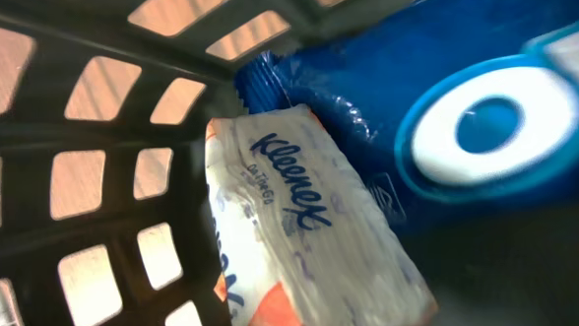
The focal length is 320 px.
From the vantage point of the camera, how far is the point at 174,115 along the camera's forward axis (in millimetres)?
98

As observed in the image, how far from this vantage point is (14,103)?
6.3 cm

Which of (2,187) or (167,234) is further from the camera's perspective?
(167,234)

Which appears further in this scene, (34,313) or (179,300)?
(179,300)

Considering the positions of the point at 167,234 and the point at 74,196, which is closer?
the point at 74,196

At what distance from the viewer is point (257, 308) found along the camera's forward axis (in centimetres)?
5.9

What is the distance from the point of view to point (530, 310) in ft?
0.275

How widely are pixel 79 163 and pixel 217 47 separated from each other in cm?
4.6

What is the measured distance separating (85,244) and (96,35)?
5.5 cm

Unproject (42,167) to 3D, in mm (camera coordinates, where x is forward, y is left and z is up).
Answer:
(73, 58, -1)

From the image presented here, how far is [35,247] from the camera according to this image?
0.075 meters

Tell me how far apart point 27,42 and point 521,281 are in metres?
0.123

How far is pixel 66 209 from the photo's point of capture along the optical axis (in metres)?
0.081

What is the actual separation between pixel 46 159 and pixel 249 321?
0.060 m

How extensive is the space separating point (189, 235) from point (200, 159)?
28 millimetres

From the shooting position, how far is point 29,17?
0.053 metres

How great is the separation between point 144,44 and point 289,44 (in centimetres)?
3.7

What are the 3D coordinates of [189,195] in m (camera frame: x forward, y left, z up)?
(0.115, 0.036, -0.012)

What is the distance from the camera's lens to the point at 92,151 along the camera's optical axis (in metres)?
0.082

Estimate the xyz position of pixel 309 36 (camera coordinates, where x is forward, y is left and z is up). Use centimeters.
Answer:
(8.8, -0.5, 3.4)

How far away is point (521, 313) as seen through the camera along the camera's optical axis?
85 mm
